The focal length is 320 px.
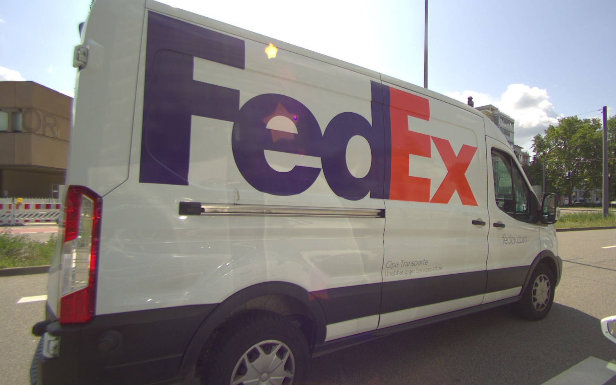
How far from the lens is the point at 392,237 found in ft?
8.34

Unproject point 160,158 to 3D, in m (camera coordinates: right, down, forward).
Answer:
(-0.79, -0.19, 1.67)

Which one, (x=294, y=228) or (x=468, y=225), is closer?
(x=294, y=228)

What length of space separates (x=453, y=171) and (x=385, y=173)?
3.10ft

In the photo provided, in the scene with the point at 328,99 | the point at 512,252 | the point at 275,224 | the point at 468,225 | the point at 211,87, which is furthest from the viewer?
the point at 512,252

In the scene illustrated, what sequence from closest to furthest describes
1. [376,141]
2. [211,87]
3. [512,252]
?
1. [211,87]
2. [376,141]
3. [512,252]

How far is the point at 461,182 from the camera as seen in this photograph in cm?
310

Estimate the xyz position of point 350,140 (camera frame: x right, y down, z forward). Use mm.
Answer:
(291, -384, 2313)

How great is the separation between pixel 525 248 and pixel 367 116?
8.97ft

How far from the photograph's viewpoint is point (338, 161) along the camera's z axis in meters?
2.26

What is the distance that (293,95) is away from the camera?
2077 millimetres

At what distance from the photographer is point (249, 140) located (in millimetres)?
1917

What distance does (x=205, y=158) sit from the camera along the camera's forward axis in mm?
1781

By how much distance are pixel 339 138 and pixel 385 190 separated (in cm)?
59

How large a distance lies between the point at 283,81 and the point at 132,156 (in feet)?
3.32

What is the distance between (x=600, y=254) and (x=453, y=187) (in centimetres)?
797

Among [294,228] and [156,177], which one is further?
[294,228]

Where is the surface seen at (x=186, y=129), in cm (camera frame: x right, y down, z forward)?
(-68, -34, 172)

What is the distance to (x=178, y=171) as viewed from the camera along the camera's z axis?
67.2 inches

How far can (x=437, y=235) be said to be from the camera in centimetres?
287

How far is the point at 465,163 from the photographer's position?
3.12 m

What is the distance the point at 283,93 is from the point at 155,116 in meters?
0.79

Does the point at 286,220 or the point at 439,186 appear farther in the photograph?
the point at 439,186
